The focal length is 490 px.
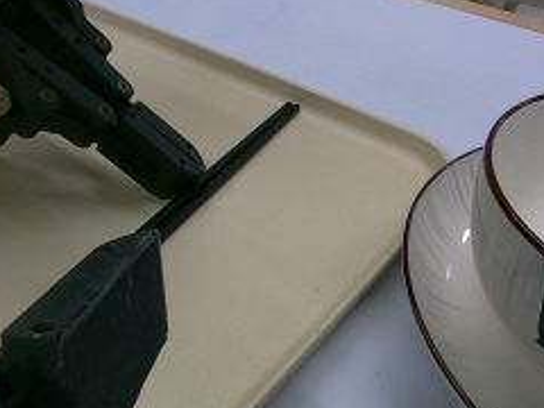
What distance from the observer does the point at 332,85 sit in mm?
319

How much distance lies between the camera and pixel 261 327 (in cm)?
17.4

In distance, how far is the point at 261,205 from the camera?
226mm

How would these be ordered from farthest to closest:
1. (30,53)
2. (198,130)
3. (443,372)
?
1. (198,130)
2. (30,53)
3. (443,372)

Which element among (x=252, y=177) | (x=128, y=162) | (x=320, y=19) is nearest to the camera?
(x=128, y=162)

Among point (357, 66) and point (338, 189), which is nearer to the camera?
point (338, 189)

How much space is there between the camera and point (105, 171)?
0.813 ft

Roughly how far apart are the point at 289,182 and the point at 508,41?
249 mm

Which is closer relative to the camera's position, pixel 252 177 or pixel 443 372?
pixel 443 372

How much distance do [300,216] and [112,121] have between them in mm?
87

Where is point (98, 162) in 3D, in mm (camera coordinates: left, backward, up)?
(86, -254, 21)

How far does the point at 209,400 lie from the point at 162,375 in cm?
1.9

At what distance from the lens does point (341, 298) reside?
183 millimetres

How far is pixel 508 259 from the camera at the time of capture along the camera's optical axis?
0.121 metres

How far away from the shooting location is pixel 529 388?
0.427 ft

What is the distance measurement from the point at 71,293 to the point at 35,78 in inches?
5.39

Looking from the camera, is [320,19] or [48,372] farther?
[320,19]

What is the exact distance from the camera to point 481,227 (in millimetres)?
134

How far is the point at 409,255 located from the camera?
0.161 meters

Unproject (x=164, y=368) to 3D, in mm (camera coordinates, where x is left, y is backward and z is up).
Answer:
(35, -163, -54)

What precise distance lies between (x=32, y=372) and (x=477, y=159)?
7.45 inches

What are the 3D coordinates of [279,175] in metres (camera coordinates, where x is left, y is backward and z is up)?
(-0.004, -0.243, 0.014)

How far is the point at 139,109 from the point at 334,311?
0.393ft
